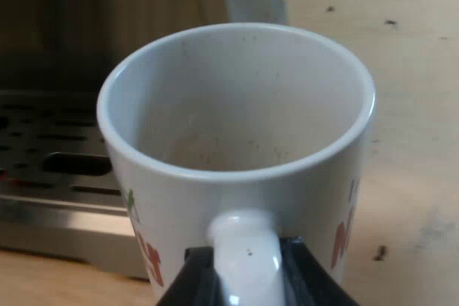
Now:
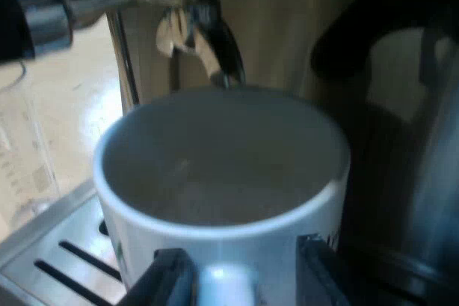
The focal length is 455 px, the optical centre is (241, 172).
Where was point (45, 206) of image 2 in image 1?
out of view
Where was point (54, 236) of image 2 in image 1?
out of view
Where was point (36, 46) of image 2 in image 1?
out of view
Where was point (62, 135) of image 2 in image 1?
out of view
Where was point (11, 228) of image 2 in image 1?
out of view
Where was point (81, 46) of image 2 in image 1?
out of view
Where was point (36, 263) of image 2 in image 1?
out of view
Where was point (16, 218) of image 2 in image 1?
out of view
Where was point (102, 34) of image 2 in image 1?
out of view
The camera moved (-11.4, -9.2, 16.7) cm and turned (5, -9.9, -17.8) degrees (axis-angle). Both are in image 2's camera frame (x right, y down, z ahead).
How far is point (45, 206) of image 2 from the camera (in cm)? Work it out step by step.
Same point in image 1: out of view, so can't triangulate
Depth ≈ 31.3 cm
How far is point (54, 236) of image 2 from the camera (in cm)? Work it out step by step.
Same point in image 1: out of view, so can't triangulate
Depth ≈ 24.9 cm
